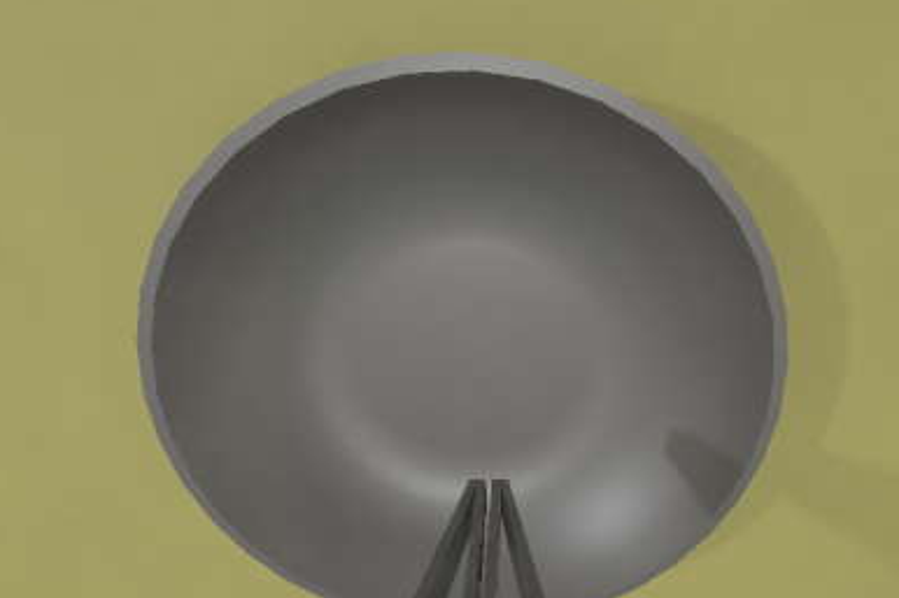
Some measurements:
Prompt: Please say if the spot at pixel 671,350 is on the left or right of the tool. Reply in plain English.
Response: My answer: right.

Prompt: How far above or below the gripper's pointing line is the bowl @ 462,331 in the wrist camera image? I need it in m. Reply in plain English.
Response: 0.005 m up relative to the gripper axis.

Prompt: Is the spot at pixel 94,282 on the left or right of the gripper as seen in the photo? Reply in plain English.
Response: Left, that's it.

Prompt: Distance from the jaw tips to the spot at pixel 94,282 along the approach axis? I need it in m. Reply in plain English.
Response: That'd be 0.060 m.

